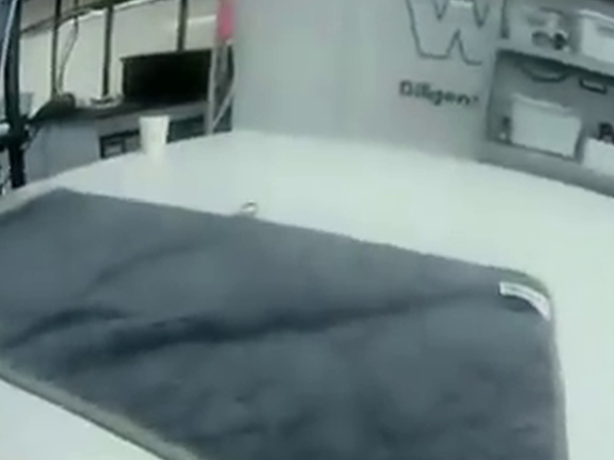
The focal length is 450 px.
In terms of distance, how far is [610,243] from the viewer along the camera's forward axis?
1.955 feet

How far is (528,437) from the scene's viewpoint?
7.83 inches

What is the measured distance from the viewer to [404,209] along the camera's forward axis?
62.4 cm

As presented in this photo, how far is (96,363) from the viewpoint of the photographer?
0.250 m

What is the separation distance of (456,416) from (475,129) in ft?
8.886

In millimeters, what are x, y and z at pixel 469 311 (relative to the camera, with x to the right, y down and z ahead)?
(129, 62, 335)

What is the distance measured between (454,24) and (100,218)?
2.651 metres

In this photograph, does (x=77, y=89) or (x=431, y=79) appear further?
(x=77, y=89)

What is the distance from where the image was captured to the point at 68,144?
2.269m

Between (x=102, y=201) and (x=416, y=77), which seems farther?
(x=416, y=77)

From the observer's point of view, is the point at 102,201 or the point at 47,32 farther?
the point at 47,32

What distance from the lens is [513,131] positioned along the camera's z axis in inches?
87.57

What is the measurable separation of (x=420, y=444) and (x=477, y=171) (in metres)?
0.933

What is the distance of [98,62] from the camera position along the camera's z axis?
13.780 ft

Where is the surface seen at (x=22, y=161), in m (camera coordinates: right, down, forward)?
(-0.604, -0.177, 0.810)

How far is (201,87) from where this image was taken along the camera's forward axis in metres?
3.447

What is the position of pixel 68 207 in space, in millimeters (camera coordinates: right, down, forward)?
(-322, -44, 547)

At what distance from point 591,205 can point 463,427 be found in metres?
0.860

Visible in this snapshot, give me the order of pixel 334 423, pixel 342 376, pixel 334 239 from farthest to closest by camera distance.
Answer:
pixel 334 239 > pixel 342 376 > pixel 334 423

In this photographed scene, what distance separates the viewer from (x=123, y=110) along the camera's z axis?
255.4 cm

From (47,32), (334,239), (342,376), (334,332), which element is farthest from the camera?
(47,32)

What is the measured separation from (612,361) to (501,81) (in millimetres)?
2609

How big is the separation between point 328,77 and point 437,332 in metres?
2.784
